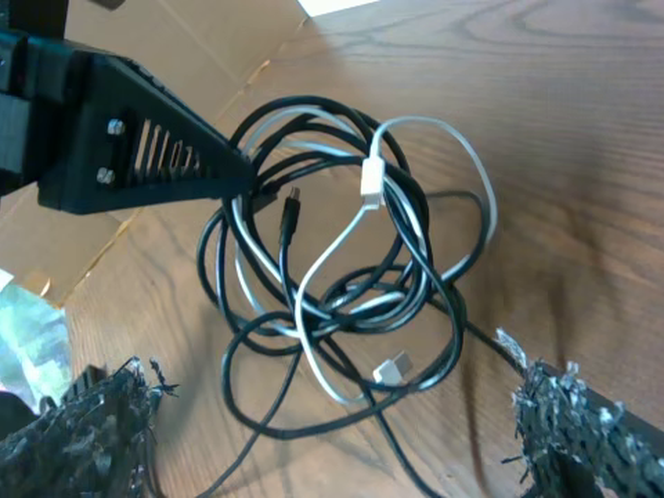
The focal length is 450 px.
> I need to know which of the spot at x=648, y=439 and the spot at x=231, y=444 is farther from the camera.
spot at x=231, y=444
> In terms of depth, which comes first from the camera: the spot at x=31, y=360 or the spot at x=649, y=79?
spot at x=649, y=79
> Depth-wise, the spot at x=212, y=352 or the spot at x=555, y=307: which comes first?
spot at x=555, y=307
> I want to know how far the spot at x=567, y=339 is from the camera. [meters] Digits only.
0.266
> How much is the distance from the spot at x=649, y=79 to the spot at x=555, y=307? [meters] Digits only.
0.198
> If you measured straight from the spot at x=567, y=339 to the spot at x=31, y=360 with a ruler, what would you get? [meters] Digits only.
1.014
